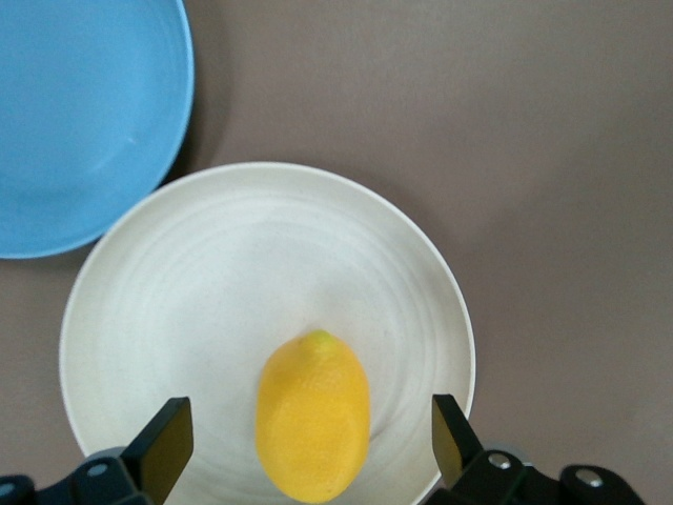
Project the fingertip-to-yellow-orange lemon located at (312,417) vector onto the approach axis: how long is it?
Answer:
2.6cm.
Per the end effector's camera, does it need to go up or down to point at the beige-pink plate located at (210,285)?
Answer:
Up.
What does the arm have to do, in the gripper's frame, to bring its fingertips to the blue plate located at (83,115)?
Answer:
Left by 13.2cm; up by 13.0cm; forward by 7.9cm.
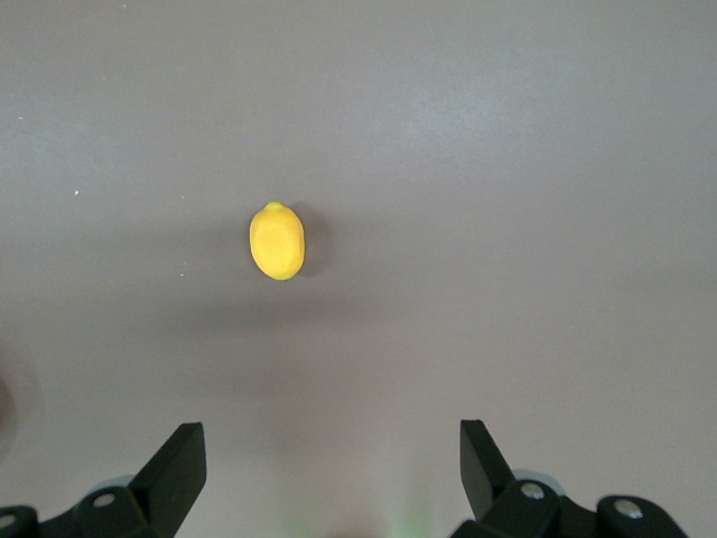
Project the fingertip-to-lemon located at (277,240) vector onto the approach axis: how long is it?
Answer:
32.6cm.
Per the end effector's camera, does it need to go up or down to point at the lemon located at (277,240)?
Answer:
Up.
